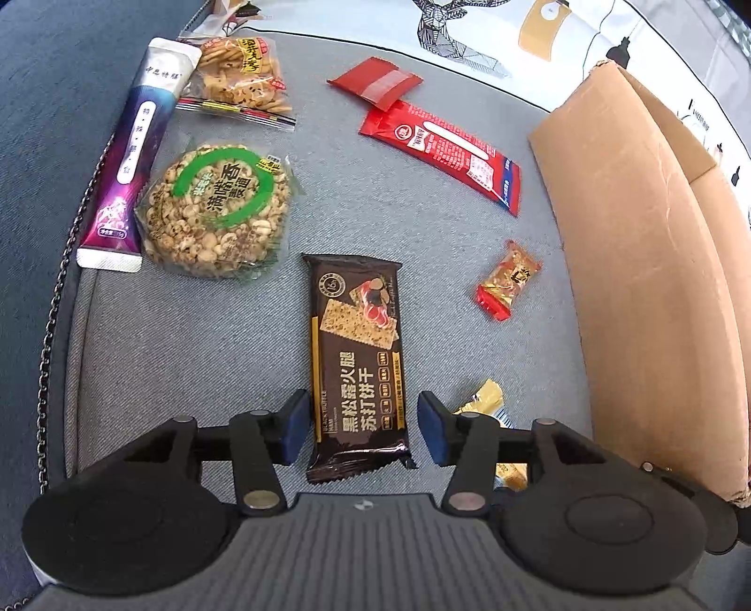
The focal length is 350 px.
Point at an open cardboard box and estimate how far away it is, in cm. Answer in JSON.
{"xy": [634, 259], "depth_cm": 18.6}
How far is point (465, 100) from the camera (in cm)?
28.8
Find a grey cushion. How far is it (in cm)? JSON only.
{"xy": [188, 357], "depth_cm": 15.8}
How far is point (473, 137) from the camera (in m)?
0.26
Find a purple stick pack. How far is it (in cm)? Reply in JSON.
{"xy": [136, 155], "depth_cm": 14.9}
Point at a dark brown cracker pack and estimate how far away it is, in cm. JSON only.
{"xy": [359, 357], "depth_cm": 16.6}
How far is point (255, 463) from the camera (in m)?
0.07
